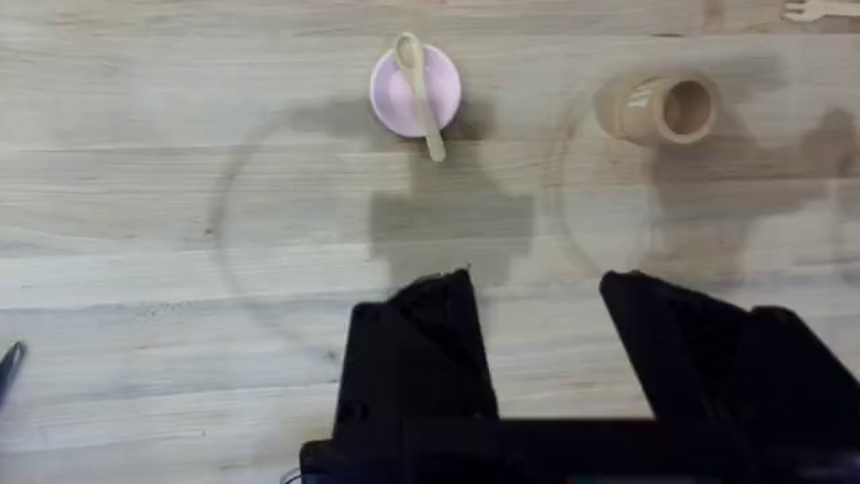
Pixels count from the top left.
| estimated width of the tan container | 5.6 cm |
